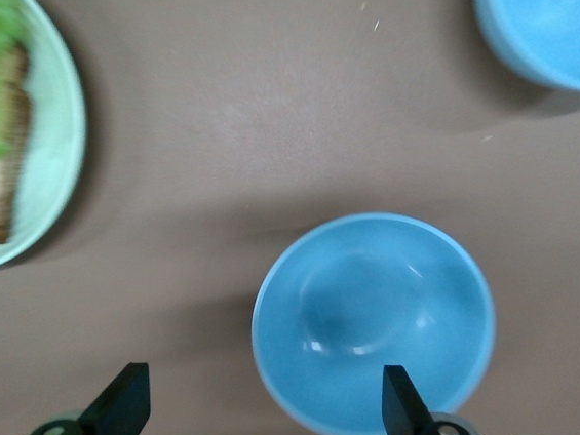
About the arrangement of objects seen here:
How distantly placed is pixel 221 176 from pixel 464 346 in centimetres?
18.4

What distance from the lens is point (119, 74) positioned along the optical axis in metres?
0.254

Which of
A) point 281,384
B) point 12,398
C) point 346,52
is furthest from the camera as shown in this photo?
point 12,398

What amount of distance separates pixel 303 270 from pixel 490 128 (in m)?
0.153

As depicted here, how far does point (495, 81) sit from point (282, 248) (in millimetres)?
176

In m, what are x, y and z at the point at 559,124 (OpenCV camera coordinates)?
(0.178, -0.061, 0.259)

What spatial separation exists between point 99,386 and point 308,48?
0.891 feet

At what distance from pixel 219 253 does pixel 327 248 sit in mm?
76

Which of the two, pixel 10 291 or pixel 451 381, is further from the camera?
pixel 10 291

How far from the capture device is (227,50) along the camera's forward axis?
253mm

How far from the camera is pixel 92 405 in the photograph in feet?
0.386

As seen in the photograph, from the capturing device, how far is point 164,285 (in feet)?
0.888

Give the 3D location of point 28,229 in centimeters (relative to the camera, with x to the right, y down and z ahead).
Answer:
(-16.6, 0.8, 25.2)

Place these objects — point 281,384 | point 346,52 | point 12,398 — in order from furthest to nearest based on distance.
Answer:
point 12,398
point 346,52
point 281,384

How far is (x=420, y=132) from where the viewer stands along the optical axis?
0.259 metres

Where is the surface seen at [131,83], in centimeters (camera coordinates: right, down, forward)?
(-10.1, -8.5, 25.4)

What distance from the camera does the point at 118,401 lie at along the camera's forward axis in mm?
123

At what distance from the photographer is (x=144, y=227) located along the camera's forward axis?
26.6cm

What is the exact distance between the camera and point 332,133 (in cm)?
25.9

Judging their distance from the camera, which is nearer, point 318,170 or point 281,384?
point 281,384

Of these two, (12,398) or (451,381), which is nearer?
(451,381)

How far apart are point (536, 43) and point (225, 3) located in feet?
0.639

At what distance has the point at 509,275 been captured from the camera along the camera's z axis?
271 mm
